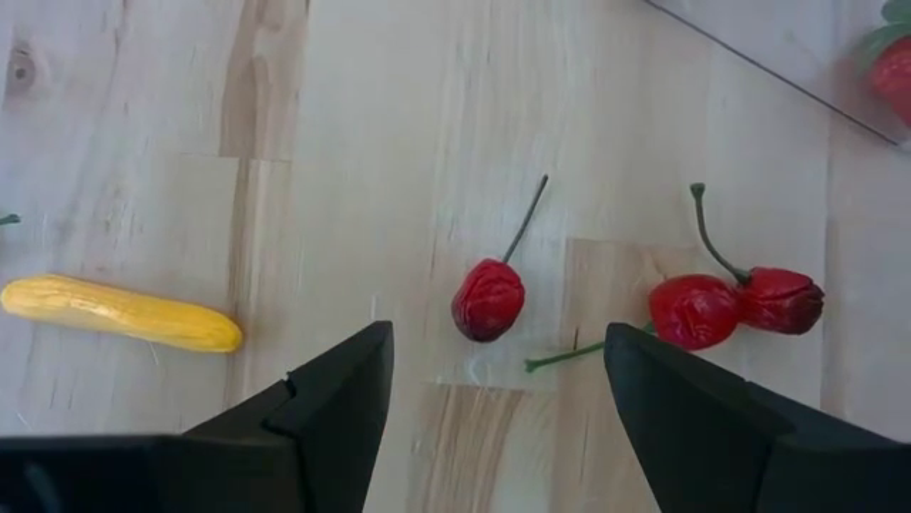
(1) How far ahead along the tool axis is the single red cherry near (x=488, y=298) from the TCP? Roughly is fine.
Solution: ~2 centimeters
